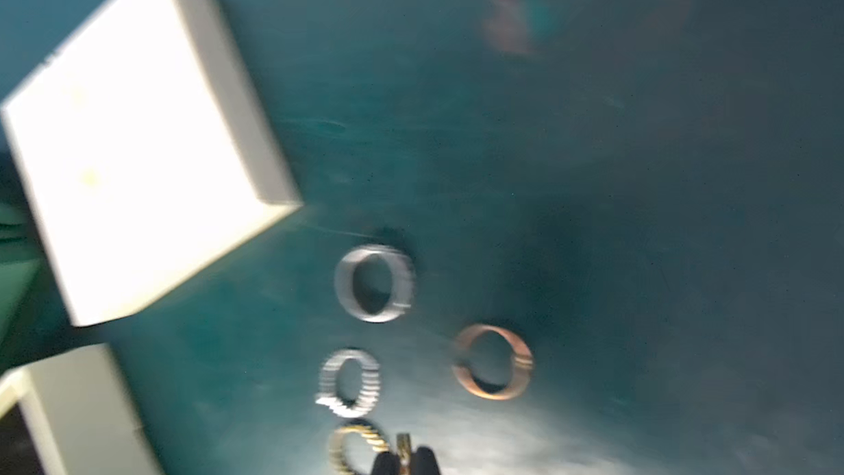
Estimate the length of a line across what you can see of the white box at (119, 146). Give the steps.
Physical size ~ 9.5 cm
Endpoints: (25, 186), (253, 90)
Size in the image = sqrt((253 - 25)**2 + (186 - 90)**2) = 247 px
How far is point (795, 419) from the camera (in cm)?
11.5
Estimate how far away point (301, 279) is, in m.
0.162
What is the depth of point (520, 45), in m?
0.137
